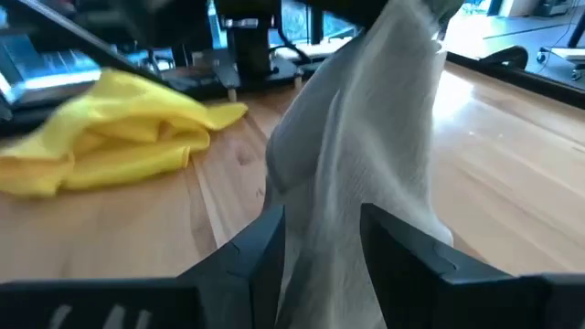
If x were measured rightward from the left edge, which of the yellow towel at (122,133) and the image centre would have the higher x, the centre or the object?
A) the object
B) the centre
B
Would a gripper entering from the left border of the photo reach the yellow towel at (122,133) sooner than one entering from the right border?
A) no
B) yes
B
